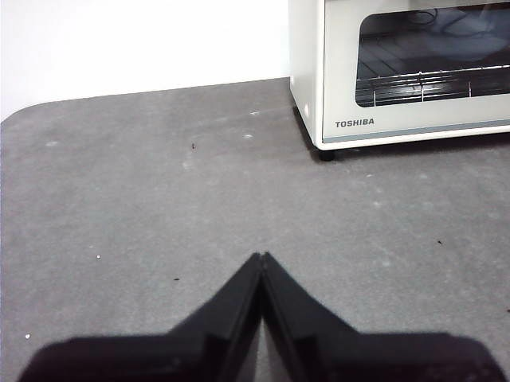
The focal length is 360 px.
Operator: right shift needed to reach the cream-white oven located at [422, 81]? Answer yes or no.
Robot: Yes
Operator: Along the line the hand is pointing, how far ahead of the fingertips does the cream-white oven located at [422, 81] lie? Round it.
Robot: 27 cm forward.
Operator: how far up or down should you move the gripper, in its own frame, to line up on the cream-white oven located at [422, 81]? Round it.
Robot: 5 cm up.
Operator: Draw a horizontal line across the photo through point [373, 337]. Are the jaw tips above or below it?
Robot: Above.
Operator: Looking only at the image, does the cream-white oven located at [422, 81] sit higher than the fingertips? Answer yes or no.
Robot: Yes.
